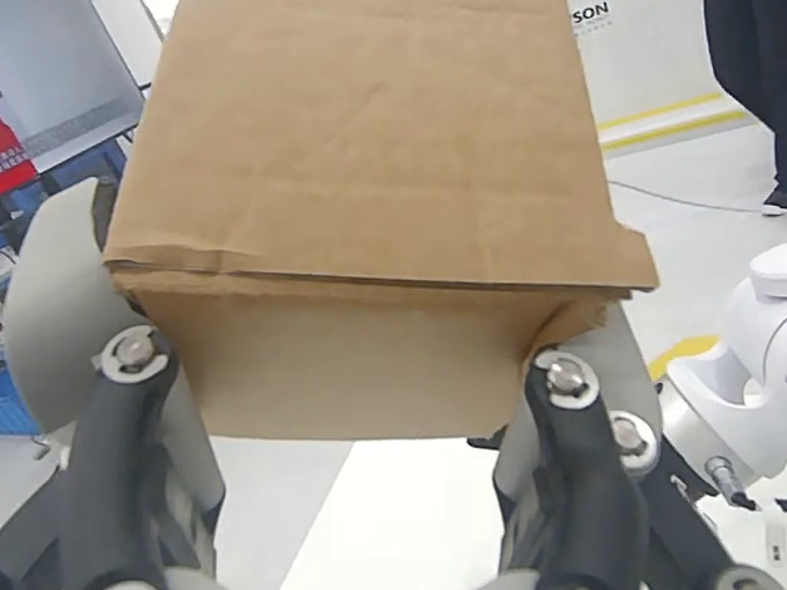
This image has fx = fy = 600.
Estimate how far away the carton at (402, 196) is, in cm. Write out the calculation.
Actual span ≈ 7.6 cm
Endpoints: (122, 188), (610, 202)
Apparent span = √((610 - 122)² + (202 - 188)²) = 488 px
Depth = focal length · actual span / apparent span = 600 · 7.6 / 488 = 9.3 cm
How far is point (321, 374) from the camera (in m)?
0.110
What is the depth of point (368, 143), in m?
0.098
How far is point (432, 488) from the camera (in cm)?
69.1
